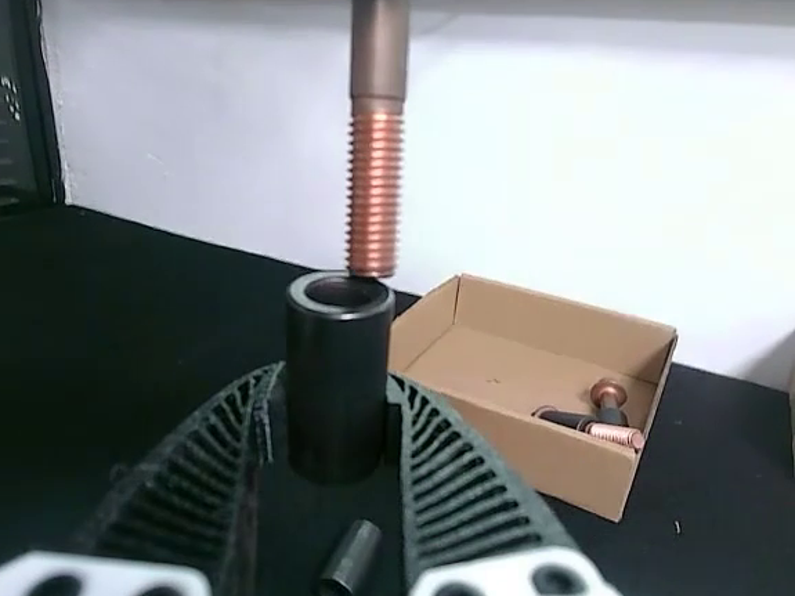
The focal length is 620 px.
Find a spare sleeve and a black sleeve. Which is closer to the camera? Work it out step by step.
Spare sleeve: pixel (349, 564), depth ~ 25.7 cm
Black sleeve: pixel (338, 418), depth ~ 11.3 cm
Depths: 11.3 < 25.7
Closer: black sleeve
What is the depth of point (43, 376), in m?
0.395
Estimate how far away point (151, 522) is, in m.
0.086
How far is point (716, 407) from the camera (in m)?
0.392
